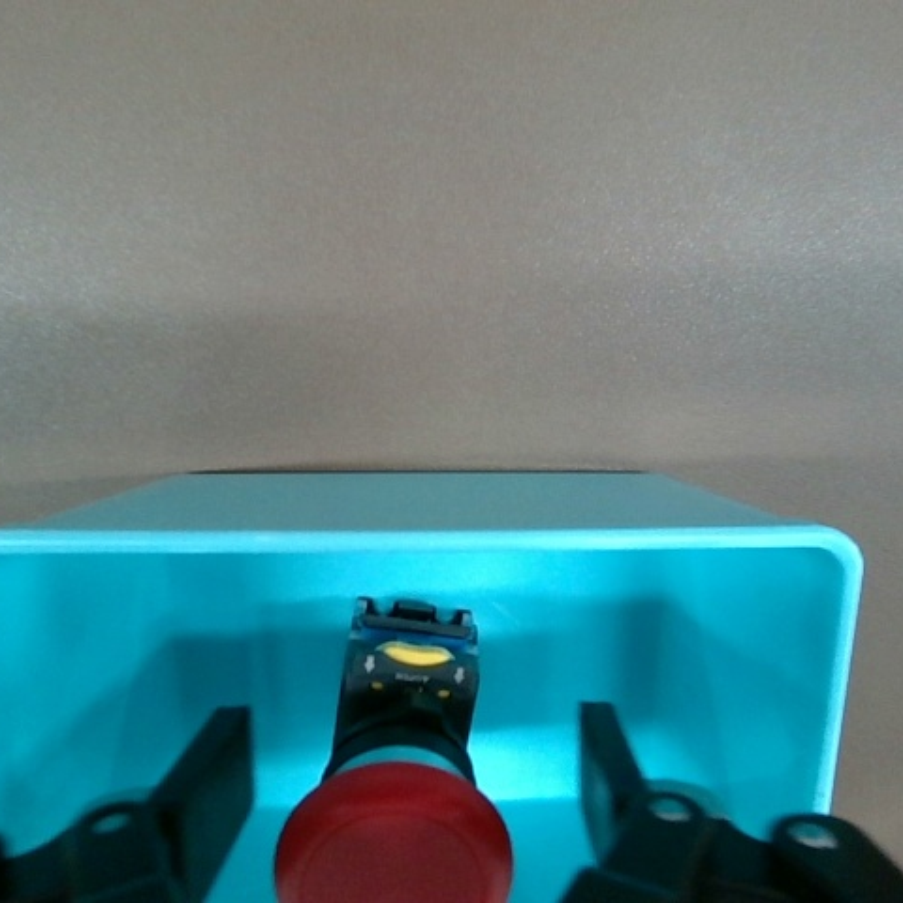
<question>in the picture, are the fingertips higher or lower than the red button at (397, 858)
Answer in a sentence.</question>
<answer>In the picture, the fingertips appear higher than the red button at (397, 858).</answer>
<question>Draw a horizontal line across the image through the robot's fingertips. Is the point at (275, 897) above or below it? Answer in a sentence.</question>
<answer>The point at (275, 897) appears below the robot's fingertips in the image.</answer>
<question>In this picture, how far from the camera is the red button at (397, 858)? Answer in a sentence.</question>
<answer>The red button at (397, 858) is at a depth of 10.8 cm.</answer>
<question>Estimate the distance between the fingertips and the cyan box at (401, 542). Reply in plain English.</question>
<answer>Straight-line range from the fingertips to the cyan box at (401, 542): 7.3 cm.</answer>
